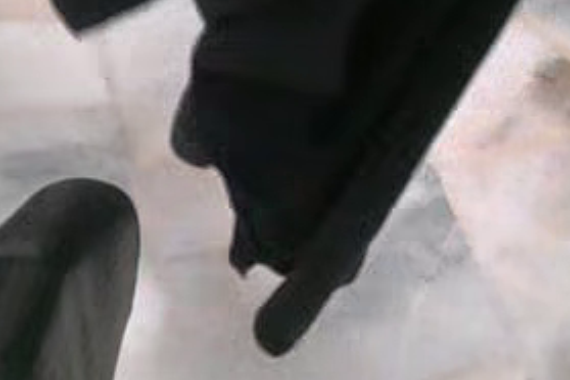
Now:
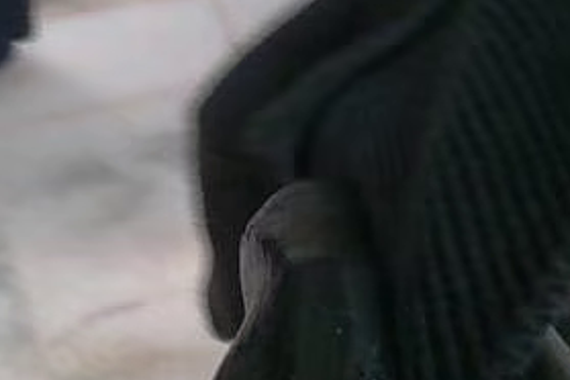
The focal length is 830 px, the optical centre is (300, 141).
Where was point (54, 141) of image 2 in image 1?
out of view
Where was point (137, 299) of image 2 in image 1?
out of view
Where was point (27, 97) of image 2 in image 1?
out of view
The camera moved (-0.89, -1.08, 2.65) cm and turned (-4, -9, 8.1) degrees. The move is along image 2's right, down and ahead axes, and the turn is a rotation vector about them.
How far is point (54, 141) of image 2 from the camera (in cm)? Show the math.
Same point in image 1: out of view, so can't triangulate
Depth by eye ≈ 86.2 cm
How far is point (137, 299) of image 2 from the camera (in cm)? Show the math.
Same point in image 1: out of view, so can't triangulate
Depth by eye ≈ 78.9 cm
